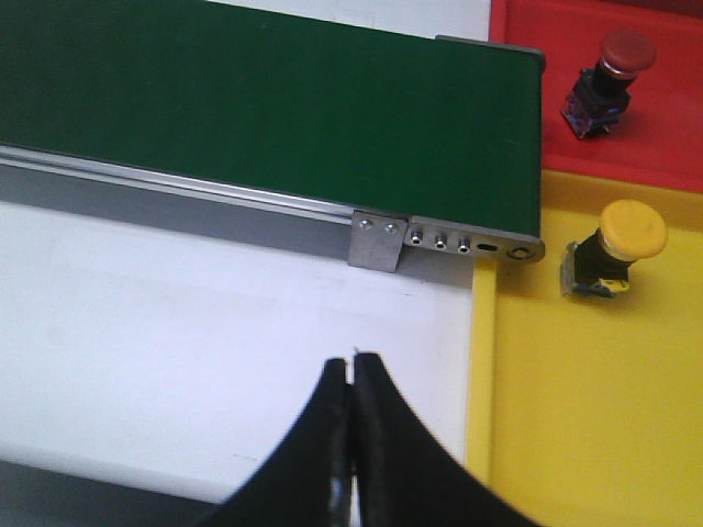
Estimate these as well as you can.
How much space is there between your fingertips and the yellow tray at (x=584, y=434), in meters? ~0.266 m
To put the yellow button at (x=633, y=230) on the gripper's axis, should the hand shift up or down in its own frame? Down
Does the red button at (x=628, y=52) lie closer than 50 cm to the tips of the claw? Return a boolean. True
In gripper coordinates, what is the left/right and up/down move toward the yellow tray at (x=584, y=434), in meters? 0.139 m to the right; 0.148 m down
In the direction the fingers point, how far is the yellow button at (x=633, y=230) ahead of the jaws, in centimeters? ~20.1 cm
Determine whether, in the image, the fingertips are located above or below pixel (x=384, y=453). Above
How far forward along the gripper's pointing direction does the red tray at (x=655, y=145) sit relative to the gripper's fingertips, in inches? ~13.6 in
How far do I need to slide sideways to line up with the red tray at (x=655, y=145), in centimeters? 24.1 cm to the right
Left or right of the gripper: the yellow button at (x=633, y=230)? Right
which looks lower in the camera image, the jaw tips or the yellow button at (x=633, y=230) The jaw tips
